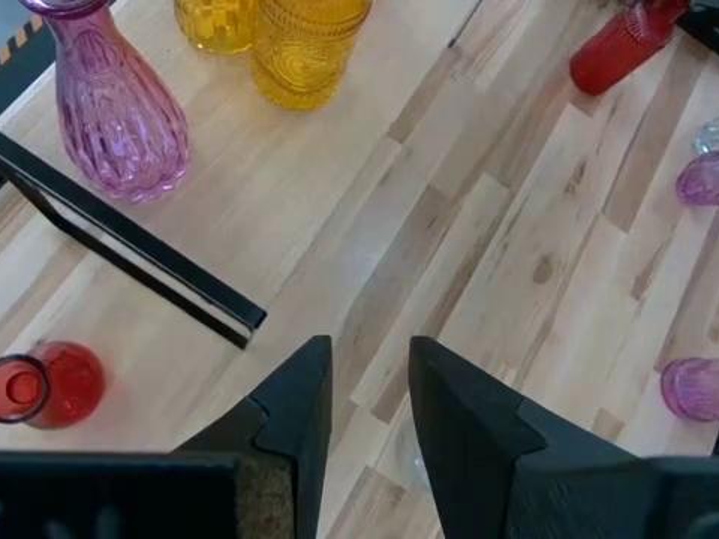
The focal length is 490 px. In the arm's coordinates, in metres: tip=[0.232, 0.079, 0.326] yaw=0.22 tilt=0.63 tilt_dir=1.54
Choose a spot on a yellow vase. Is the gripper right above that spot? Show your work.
Yellow vase: at (307, 29)
Going straight down, the gripper lands at: (280, 390)
Error right in the image: about -0.004 m
Error up in the image: about 0.186 m
Image right, in the arm's axes = (cos(yaw), sin(yaw)) = (cos(0.22), sin(0.22)) = (0.976, 0.218)
Image up, in the arm's axes = (-sin(yaw), cos(yaw)) = (-0.218, 0.976)
Move = error right * image right + error up * image up = -0.004 * (0.976, 0.218) + 0.186 * (-0.218, 0.976) = (-0.044, 0.181) m
Goal = tip + move = (0.232, 0.079) + (-0.044, 0.181) = (0.188, 0.260) m
Distance to move = sqrt((-0.044)^2 + 0.181^2) = 0.186 m
Lined up (within 0.02 m)? 0.186 >= 0.02, so no
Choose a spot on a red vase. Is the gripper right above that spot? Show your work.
Red vase: at (38, 387)
Going straight down, the gripper lands at: (280, 390)
Error right in the image: about -0.165 m
Error up in the image: about 0.000 m
Image right, in the arm's axes = (cos(yaw), sin(yaw)) = (cos(0.22), sin(0.22)) = (0.976, 0.218)
Image up, in the arm's axes = (-sin(yaw), cos(yaw)) = (-0.218, 0.976)
Move = error right * image right + error up * image up = -0.165 * (0.976, 0.218) + 0.000 * (-0.218, 0.976) = (-0.161, -0.036) m
Goal = tip + move = (0.232, 0.079) + (-0.161, -0.036) = (0.071, 0.043) m
Distance to move = sqrt((-0.161)^2 + (-0.036)^2) = 0.165 m
Lined up (within 0.02 m)? 0.165 >= 0.02, so no
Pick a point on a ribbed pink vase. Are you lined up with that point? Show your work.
Ribbed pink vase: at (122, 114)
Going straight down, the gripper lands at: (280, 390)
Error right in the image: about -0.095 m
Error up in the image: about 0.128 m
Image right, in the arm's axes = (cos(yaw), sin(yaw)) = (cos(0.22), sin(0.22)) = (0.976, 0.218)
Image up, in the arm's axes = (-sin(yaw), cos(yaw)) = (-0.218, 0.976)
Move = error right * image right + error up * image up = -0.095 * (0.976, 0.218) + 0.128 * (-0.218, 0.976) = (-0.121, 0.104) m
Goal = tip + move = (0.232, 0.079) + (-0.121, 0.104) = (0.111, 0.183) m
Distance to move = sqrt((-0.121)^2 + 0.104^2) = 0.160 m
Lined up (within 0.02 m)? 0.160 >= 0.02, so no
